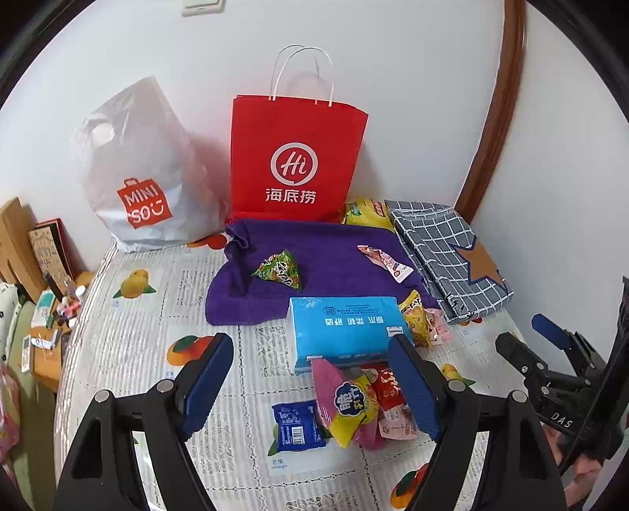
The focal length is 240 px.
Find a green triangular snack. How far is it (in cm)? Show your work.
Position in the image: (280, 271)
Opposite edges: (276, 282), (286, 250)
Apparent size = √((286 − 276)² + (282 − 250)²) = 34 px
Real size ≈ 5.3 cm
Distance = focal length × real size / apparent size = 240 × 5.3 / 34 = 37.4 cm
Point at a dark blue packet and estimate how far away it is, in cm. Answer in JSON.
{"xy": [297, 424], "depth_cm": 23.2}
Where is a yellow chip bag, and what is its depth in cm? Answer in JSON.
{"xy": [367, 210], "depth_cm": 54.6}
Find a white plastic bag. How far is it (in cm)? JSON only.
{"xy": [144, 173], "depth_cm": 28.8}
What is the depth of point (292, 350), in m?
0.287
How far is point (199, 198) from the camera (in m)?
0.384
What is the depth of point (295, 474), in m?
0.195
